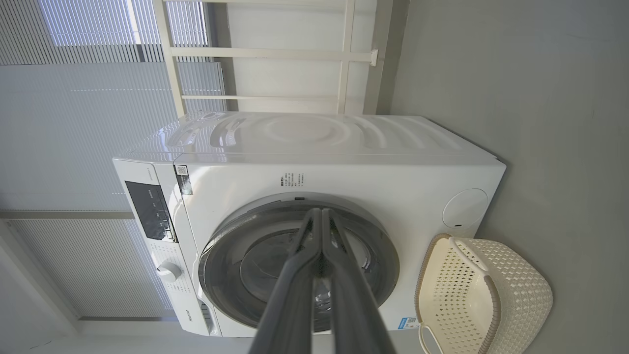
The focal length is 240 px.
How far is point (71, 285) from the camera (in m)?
1.722
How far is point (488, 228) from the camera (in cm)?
57.2
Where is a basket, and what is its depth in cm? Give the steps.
Location: (468, 327)
Edge pixels: (415, 294), (552, 294)
Size in the image = 552 − 415 = 137 px
Real size ≈ 30.1 cm
Depth = focal length × real size ÷ size in the image = 240 × 30.1 ÷ 137 = 52.7 cm
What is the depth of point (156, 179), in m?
0.462
